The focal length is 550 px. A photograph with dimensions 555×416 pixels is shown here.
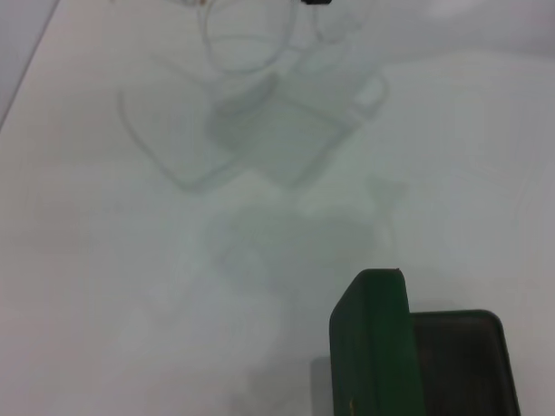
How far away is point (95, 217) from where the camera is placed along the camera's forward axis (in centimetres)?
38.7

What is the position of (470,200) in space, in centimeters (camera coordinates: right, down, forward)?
(11.5, -0.4, 33.4)

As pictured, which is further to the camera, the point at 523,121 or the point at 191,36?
the point at 191,36

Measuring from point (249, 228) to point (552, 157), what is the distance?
0.622 ft

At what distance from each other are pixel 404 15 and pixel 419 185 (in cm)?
15.4

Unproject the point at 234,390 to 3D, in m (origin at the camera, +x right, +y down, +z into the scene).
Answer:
(-0.024, 0.101, 0.307)

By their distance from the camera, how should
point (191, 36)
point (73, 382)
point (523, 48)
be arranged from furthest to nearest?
point (191, 36), point (523, 48), point (73, 382)

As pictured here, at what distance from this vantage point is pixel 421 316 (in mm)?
303

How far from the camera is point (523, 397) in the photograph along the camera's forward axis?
0.275 metres

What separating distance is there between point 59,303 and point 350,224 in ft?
0.634

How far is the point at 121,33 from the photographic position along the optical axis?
482 millimetres

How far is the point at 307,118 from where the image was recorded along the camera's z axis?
39.3 cm

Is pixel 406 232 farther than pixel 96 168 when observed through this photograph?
No

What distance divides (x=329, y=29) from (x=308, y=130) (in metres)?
0.100

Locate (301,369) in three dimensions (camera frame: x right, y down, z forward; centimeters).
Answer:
(1.3, 8.9, 30.5)

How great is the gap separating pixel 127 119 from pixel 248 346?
0.212 metres

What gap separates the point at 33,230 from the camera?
392 mm

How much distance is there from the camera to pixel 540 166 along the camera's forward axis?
337 millimetres

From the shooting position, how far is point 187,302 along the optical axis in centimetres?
33.9

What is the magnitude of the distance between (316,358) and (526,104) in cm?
21.2

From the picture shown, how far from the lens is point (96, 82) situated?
1.498ft

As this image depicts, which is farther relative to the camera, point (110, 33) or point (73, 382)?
point (110, 33)

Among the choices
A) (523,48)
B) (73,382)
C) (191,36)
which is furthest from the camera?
(191,36)
